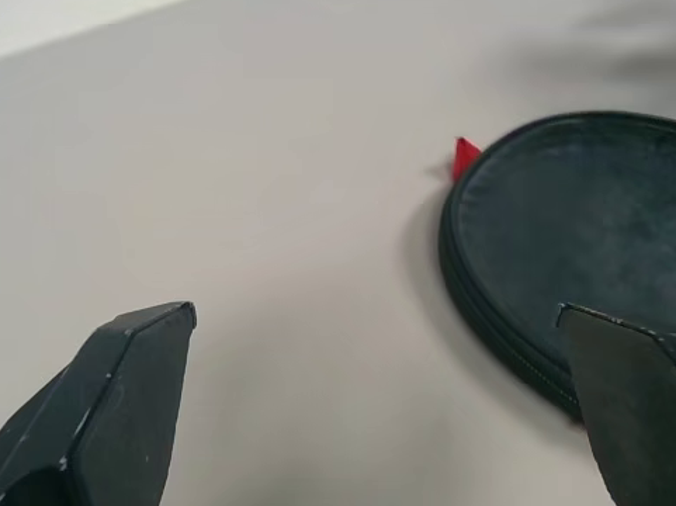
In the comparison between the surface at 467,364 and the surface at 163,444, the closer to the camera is the surface at 163,444.
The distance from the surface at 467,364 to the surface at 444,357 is 9 millimetres.
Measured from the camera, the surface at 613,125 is 283 millimetres away.
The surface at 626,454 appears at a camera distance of 79 millimetres.
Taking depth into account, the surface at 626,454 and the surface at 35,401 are 80 millimetres apart.
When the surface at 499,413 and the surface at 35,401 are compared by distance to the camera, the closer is the surface at 35,401.
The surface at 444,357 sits 207 millimetres from the camera.
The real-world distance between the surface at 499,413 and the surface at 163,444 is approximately 137 millimetres.
